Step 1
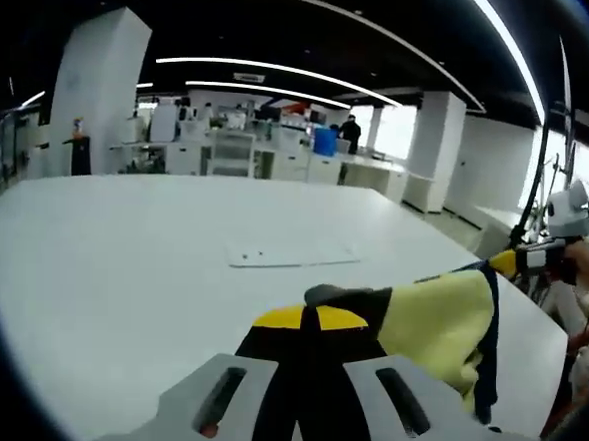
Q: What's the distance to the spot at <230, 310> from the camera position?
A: 27.2 cm or so.
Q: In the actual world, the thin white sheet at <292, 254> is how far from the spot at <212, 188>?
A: About 44.3 cm.
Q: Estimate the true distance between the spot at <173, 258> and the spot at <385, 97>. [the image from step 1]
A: I'd say 618.6 cm.
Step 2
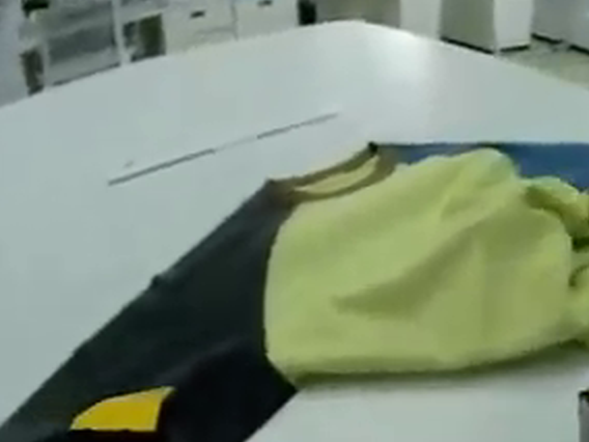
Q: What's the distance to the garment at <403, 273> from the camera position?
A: The garment at <403, 273> sits about 27.7 cm away.
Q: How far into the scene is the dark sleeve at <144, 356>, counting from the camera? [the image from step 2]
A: 25.7 cm, roughly.
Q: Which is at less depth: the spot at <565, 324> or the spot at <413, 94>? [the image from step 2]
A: The spot at <565, 324> is closer to the camera.
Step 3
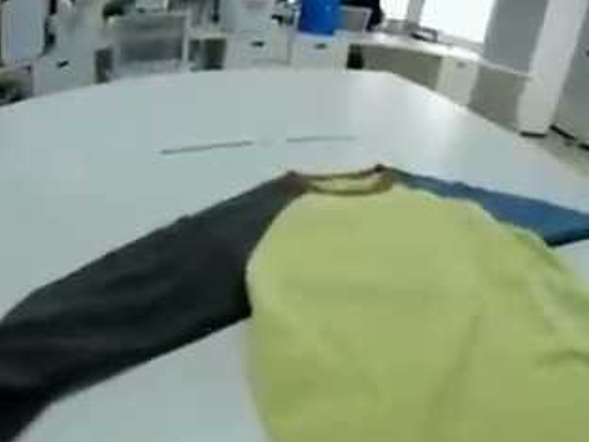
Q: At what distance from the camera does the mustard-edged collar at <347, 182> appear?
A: Estimated at 46.7 cm.
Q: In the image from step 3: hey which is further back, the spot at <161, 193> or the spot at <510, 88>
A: The spot at <510, 88>.
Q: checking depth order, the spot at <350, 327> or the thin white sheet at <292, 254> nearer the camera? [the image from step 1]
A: The spot at <350, 327> is closer to the camera.
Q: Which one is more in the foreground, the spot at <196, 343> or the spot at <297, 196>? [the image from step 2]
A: The spot at <196, 343> sits closer.
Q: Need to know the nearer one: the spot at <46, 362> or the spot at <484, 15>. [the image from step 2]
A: the spot at <46, 362>
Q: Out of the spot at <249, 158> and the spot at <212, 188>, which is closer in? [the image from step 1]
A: The spot at <212, 188> is nearer the lens.
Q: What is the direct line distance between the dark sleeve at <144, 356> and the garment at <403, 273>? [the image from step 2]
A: Around 17.5 cm.
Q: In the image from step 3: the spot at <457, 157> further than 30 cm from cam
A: Yep
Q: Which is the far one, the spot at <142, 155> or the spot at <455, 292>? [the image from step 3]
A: That's the spot at <142, 155>.
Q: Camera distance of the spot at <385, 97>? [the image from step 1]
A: Its depth is about 472.1 cm.
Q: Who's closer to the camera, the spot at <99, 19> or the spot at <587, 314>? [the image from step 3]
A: I'd say the spot at <587, 314>.
